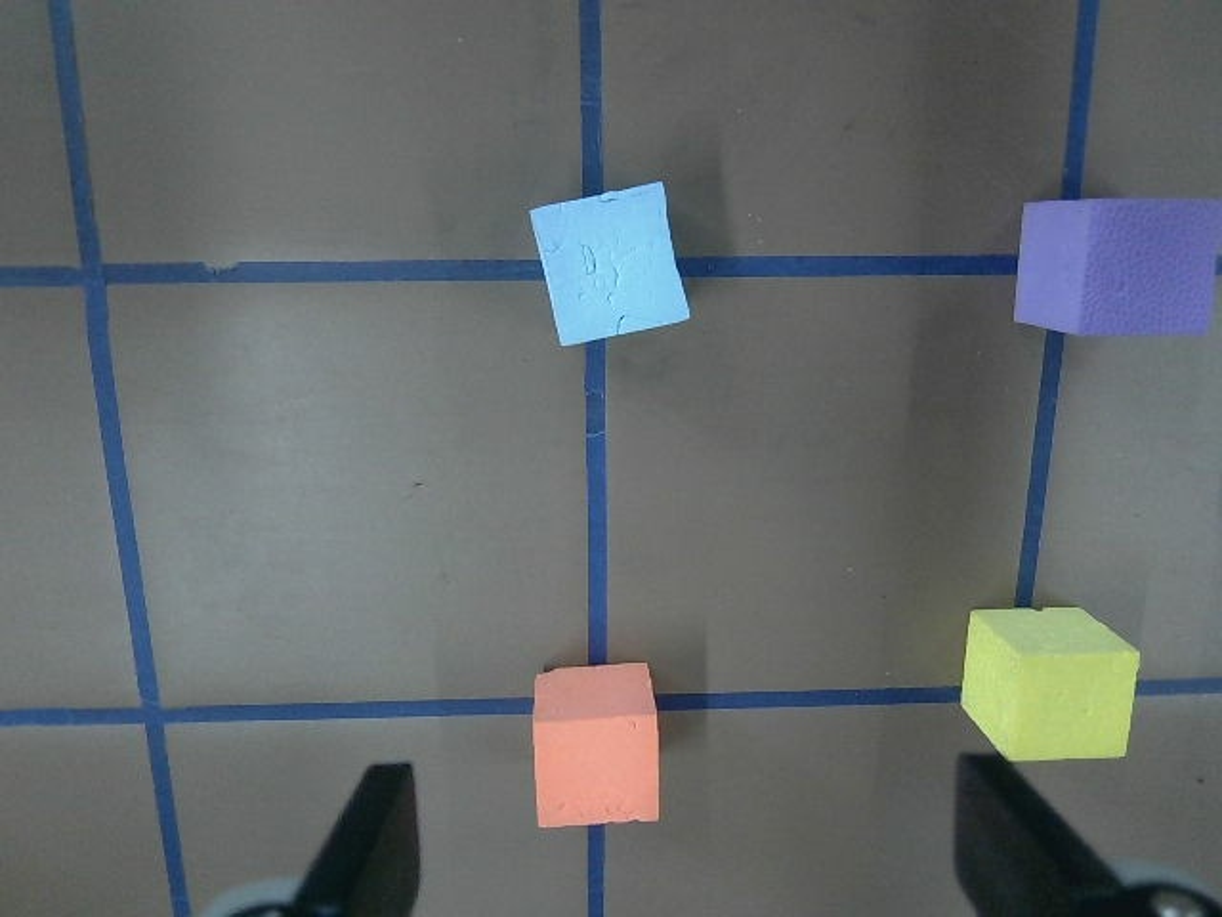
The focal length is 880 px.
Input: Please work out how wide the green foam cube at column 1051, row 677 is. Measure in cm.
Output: 8.6cm
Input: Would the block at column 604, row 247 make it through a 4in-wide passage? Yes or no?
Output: Yes
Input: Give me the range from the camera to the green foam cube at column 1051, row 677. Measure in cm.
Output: 43.9cm
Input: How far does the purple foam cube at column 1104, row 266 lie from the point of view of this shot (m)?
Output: 0.391m
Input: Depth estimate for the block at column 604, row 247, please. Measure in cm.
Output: 38.1cm
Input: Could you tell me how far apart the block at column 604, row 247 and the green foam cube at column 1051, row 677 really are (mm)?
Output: 304mm
